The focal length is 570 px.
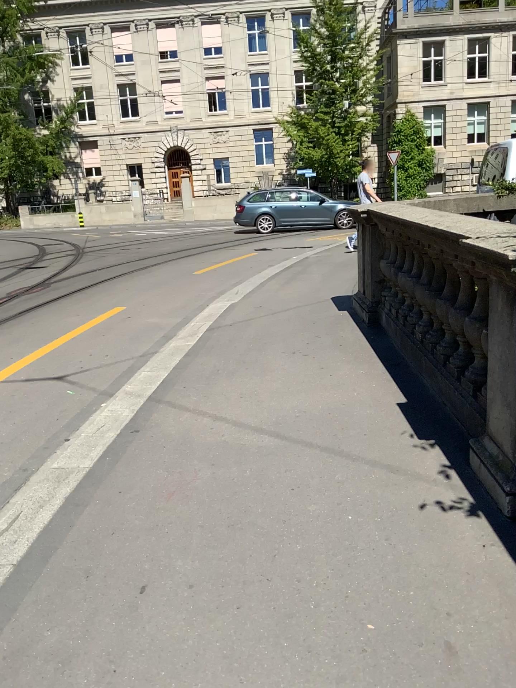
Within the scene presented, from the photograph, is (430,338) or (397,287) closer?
(430,338)

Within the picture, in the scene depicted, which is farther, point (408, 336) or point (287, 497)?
point (408, 336)

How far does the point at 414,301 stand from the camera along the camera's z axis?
13.6ft

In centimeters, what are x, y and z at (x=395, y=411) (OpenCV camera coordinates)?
(81, 41, 341)

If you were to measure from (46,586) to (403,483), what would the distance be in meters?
1.53

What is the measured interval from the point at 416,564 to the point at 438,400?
1458 millimetres

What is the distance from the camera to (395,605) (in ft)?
6.15

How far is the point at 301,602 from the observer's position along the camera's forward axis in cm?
193

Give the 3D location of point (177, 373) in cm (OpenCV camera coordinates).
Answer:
(-62, 24, 434)

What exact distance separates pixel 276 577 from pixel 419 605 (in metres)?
0.50

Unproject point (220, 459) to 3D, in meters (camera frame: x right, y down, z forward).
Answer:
(-0.20, 0.61, 2.98)

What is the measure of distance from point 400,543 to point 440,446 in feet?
2.99

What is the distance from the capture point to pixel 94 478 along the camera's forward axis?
287 centimetres

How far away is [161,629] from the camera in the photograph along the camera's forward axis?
1.87 m

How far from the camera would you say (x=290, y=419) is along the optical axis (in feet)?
11.2

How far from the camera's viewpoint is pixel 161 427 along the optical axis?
345 cm

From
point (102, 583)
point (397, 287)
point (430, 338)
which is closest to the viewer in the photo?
point (102, 583)

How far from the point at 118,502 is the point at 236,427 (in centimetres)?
92

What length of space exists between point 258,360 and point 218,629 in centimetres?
279

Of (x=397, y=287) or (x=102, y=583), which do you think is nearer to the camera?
(x=102, y=583)

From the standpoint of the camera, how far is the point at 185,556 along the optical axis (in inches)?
87.4

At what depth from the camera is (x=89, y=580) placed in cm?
214

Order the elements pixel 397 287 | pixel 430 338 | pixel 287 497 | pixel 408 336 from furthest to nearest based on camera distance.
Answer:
pixel 397 287, pixel 408 336, pixel 430 338, pixel 287 497
